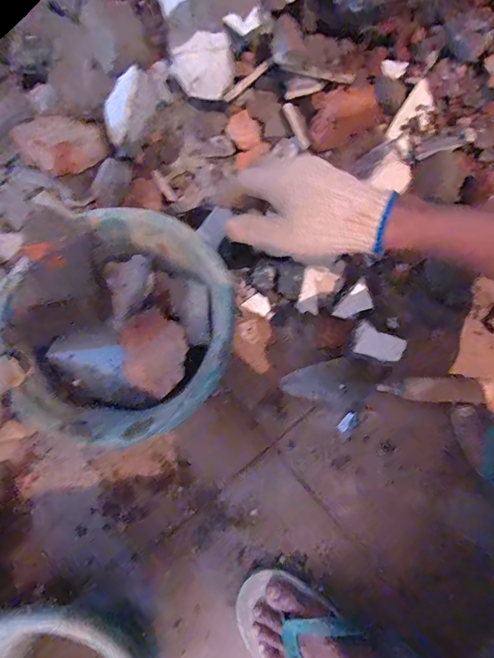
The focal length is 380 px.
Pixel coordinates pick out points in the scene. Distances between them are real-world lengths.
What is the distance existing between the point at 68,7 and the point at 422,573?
902 millimetres

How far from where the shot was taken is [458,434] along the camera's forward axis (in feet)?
1.700

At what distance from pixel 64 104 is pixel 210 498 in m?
0.595

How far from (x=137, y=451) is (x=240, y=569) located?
8.52 inches

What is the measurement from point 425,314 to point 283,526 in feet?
1.219

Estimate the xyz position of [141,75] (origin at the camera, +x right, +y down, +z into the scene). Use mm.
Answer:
(-130, -312, 484)

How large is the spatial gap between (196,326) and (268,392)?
17.4 centimetres

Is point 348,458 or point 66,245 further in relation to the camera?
point 348,458

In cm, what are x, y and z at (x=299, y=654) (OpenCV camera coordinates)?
(6.5, 39.9, 45.4)

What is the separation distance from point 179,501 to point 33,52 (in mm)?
673

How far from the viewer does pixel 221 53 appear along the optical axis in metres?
0.491

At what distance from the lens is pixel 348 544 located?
1.664ft

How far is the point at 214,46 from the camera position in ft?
1.588

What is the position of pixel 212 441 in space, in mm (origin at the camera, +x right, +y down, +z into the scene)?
(-50, 170, 559)

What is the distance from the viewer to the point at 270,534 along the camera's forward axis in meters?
0.522

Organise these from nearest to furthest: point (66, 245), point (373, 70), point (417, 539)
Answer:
point (66, 245) → point (417, 539) → point (373, 70)

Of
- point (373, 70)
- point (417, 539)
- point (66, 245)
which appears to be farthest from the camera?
point (373, 70)

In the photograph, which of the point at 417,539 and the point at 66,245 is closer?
the point at 66,245

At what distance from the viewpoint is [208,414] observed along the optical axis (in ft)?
1.861

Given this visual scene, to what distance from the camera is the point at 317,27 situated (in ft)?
1.639

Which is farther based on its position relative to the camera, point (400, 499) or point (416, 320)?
point (416, 320)

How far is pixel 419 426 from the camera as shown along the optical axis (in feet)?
1.744

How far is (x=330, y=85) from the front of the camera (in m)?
0.546
